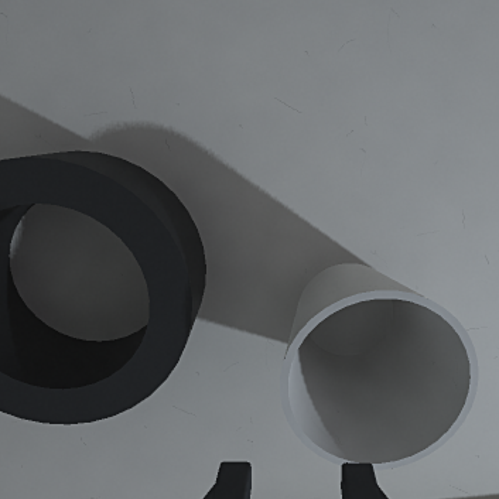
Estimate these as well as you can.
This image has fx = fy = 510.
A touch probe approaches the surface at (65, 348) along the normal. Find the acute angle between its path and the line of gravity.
90 deg.

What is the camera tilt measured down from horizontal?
76 deg.

